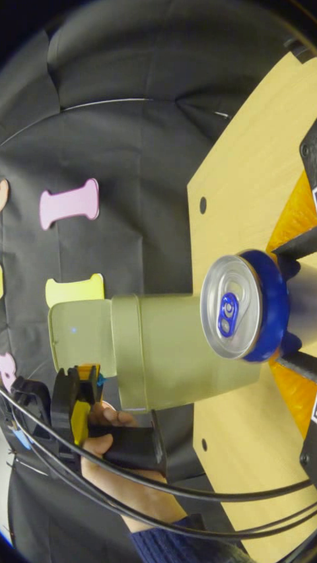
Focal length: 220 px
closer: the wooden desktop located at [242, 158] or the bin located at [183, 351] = The bin.
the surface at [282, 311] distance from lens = 8 centimetres.
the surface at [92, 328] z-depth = 47 centimetres.
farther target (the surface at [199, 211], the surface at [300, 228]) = The surface at [199, 211].
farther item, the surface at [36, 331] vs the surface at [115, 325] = The surface at [36, 331].
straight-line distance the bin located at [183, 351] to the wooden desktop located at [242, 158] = 43 centimetres.
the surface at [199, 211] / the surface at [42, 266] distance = 73 centimetres.
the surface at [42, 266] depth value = 76 centimetres.
